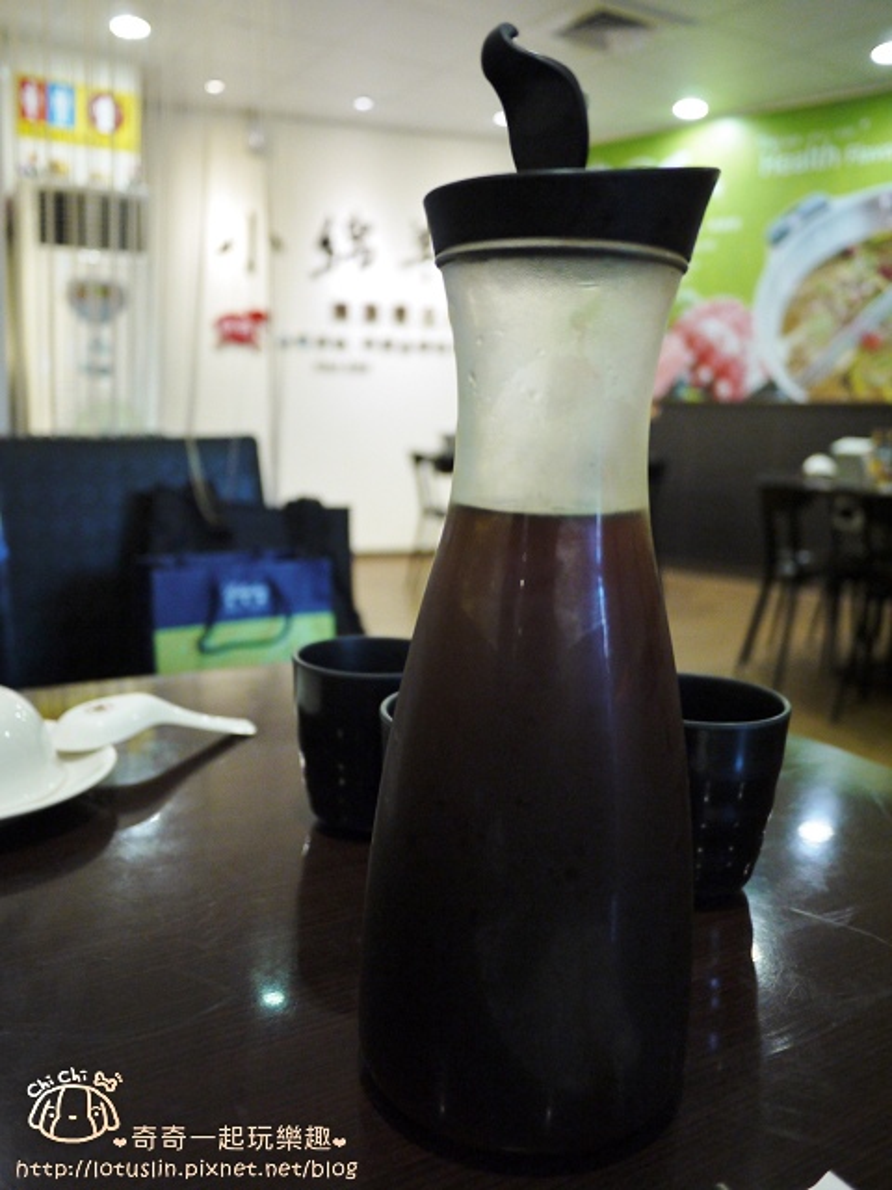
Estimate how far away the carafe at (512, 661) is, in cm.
26.7
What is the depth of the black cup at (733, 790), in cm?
40.9
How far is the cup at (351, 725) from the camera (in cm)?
46.1
